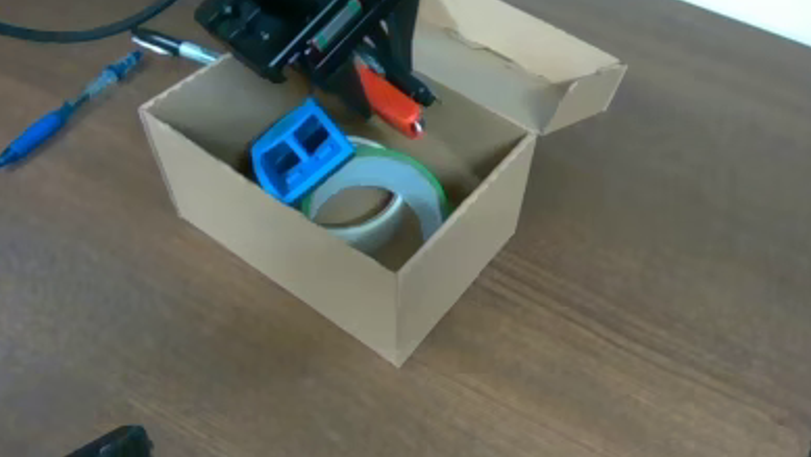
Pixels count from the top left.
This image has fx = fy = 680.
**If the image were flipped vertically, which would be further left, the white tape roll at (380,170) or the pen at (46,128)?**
the pen

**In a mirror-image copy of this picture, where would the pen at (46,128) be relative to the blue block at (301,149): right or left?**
right

